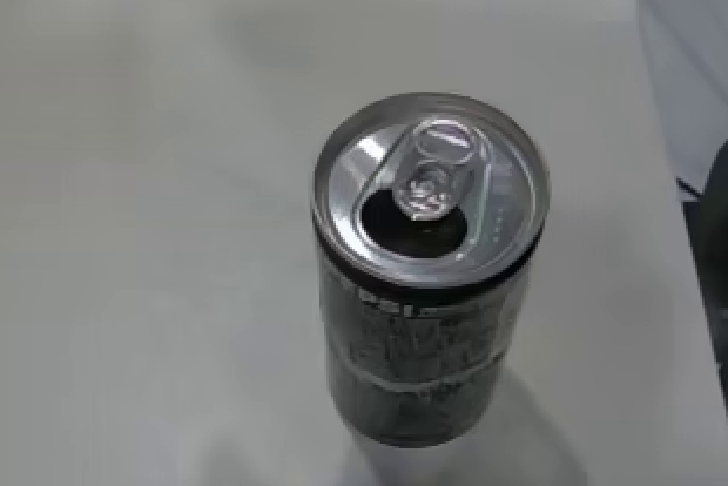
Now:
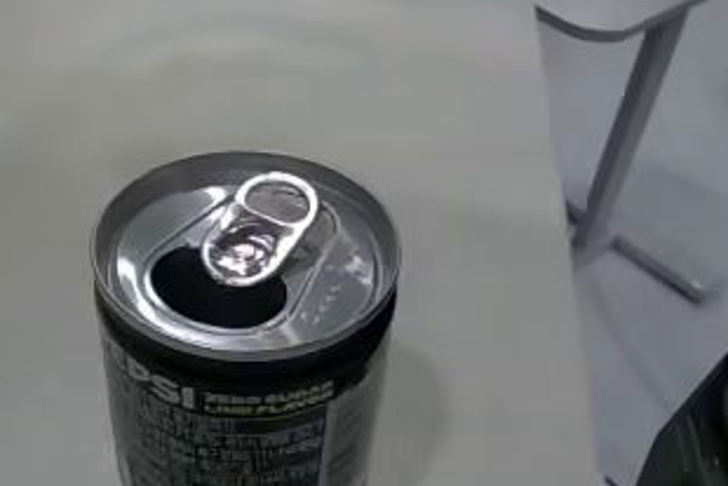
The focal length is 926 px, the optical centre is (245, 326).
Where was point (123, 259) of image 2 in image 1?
[336, 208]
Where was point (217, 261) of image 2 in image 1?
[408, 201]
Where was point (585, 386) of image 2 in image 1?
[671, 176]
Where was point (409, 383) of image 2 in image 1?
hidden
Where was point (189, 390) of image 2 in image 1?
[408, 307]
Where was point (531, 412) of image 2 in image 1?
[627, 209]
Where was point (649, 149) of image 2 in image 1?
out of view
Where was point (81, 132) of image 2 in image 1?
out of view
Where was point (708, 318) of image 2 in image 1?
out of view
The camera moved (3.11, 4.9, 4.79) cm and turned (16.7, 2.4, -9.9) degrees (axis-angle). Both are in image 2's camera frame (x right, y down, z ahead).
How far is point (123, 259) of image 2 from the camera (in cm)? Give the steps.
Match in image 1: (336, 208)
Lens distortion: small
With the camera's turn undone = (336, 208) rotated by (-16.7, -2.4, 9.9) degrees = (293, 493)
Parallax in y = 493 − 259 = 234 px
Pixels from centre = 493 − 326 = 167 px
Depth = (focal length × move down − pixels from centre × move ahead) ÷ parallax = (926 × 4.9 − 167 × 4.79) ÷ 234 = (4537.4 − 799.93) ÷ 234 = 3737.47 ÷ 234 = 16.0 cm
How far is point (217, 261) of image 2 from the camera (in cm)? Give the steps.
Match in image 1: (408, 201)
Lens distortion: small
With the camera's turn undone = (408, 201) rotated by (-16.7, -2.4, 9.9) degrees = (365, 498)
Parallax in y = 498 − 261 = 237 px
Pixels from centre = 498 − 326 = 172 px
Depth = (focal length × move down − pixels from centre × move ahead) ÷ parallax = (926 × 4.9 − 172 × 4.79) ÷ 237 = (4537.4 − 823.88) ÷ 237 = 3713.52 ÷ 237 = 15.7 cm
